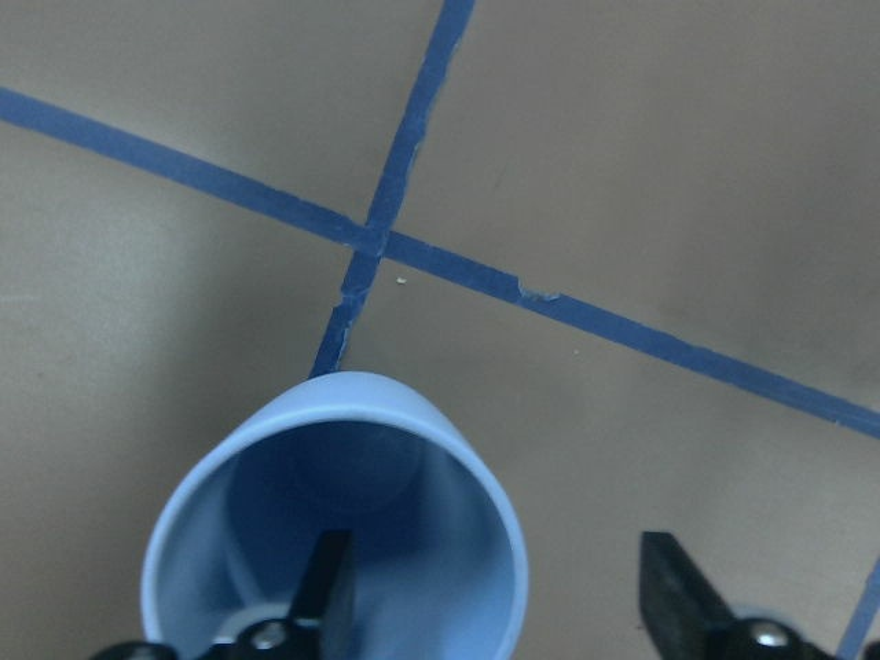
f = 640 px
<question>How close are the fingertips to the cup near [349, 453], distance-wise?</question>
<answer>~8.4 cm.</answer>
